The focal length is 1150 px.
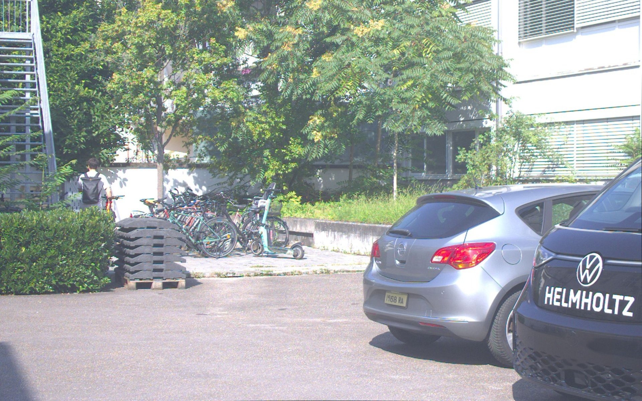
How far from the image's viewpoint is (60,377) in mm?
8634

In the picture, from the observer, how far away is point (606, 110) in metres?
23.4

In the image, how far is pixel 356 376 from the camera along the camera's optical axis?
9.00 m

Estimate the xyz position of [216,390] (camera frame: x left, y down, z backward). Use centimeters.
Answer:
(74, 140, -831)

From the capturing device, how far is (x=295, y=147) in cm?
2643

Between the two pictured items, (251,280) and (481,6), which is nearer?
(251,280)

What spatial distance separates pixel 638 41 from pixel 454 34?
3.69 meters

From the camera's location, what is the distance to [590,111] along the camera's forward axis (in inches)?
946

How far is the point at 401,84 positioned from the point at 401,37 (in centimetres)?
316

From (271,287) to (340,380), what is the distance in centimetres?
762

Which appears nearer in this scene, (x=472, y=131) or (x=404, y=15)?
(x=404, y=15)

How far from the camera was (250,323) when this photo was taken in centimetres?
1250

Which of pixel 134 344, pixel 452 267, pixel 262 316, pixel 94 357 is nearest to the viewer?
pixel 452 267

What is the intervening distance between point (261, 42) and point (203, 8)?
164 cm

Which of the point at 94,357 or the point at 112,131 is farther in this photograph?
the point at 112,131

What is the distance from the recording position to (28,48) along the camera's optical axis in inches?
1090

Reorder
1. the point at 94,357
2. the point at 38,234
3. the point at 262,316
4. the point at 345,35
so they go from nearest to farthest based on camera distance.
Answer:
the point at 94,357
the point at 262,316
the point at 38,234
the point at 345,35

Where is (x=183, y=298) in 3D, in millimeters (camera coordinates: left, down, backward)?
(1769, 1331, -15016)

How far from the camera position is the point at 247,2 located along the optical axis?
81.3 feet

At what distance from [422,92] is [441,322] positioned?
45.2ft

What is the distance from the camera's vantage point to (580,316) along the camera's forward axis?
22.9 ft

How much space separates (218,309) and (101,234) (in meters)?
2.26

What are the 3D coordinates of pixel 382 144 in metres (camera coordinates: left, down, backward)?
(-1.49, -1.20, -26.77)
